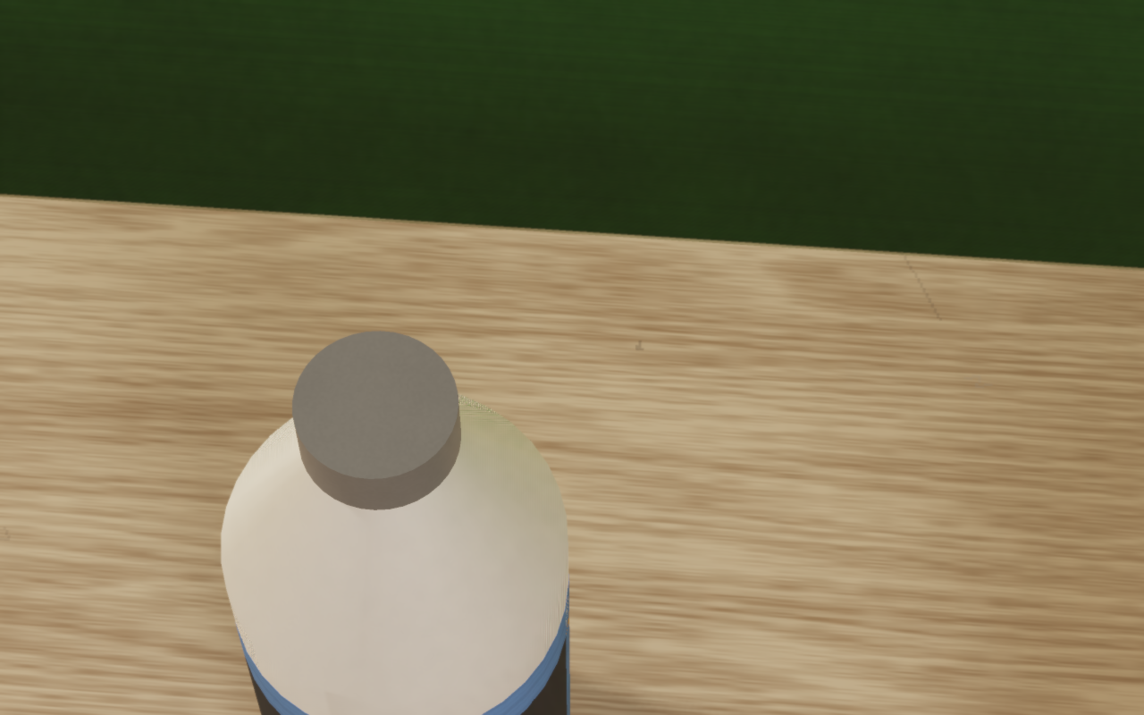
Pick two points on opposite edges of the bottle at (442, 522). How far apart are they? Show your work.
Physical size ~ 6.8 cm
Endpoints: (223, 522), (566, 522)
Apparent size = 566 - 223 = 343 px
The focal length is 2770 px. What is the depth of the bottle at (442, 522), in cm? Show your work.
Depth = focal length * physical size / apparent size = 2770 * 6.8 / 343 = 54.9 cm
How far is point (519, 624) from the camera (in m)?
0.537
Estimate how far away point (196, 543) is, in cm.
69.6
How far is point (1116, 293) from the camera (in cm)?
72.9
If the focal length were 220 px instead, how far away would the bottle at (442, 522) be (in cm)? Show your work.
Depth = focal length * physical size / apparent size = 220 * 6.8 / 343 = 4.4 cm
